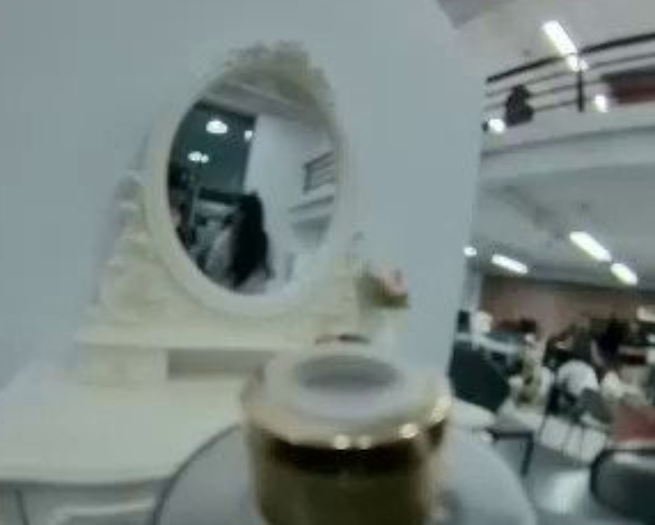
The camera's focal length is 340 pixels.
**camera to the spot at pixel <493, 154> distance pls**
approx. 3447 millimeters

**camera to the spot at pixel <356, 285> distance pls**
approx. 969 millimeters

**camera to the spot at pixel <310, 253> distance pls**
approx. 949 millimeters

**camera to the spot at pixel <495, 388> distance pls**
approx. 1411 millimeters

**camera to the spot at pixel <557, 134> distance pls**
approx. 2756 millimeters

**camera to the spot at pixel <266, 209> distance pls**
approx. 889 millimeters

